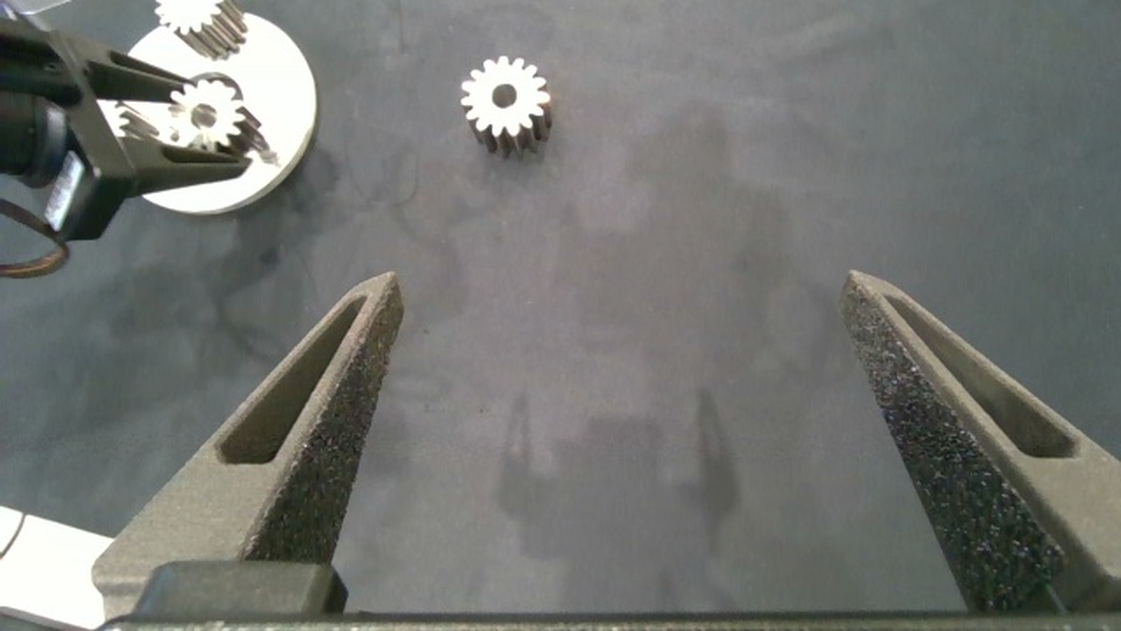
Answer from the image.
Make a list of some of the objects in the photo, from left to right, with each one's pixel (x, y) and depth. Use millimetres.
1. metal gear: [132, 123], 323 mm
2. metal gear: [205, 114], 316 mm
3. white round plate: [275, 81], 366 mm
4. metal gear: [507, 106], 334 mm

